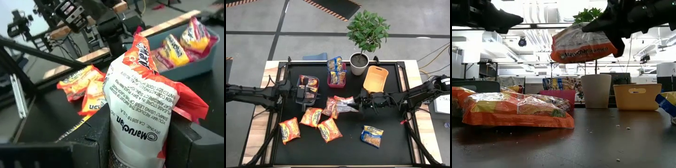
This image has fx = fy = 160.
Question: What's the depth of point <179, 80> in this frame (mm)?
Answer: 364

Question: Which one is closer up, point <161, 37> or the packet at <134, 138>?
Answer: packet at <134, 138>

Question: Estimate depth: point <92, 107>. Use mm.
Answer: 354

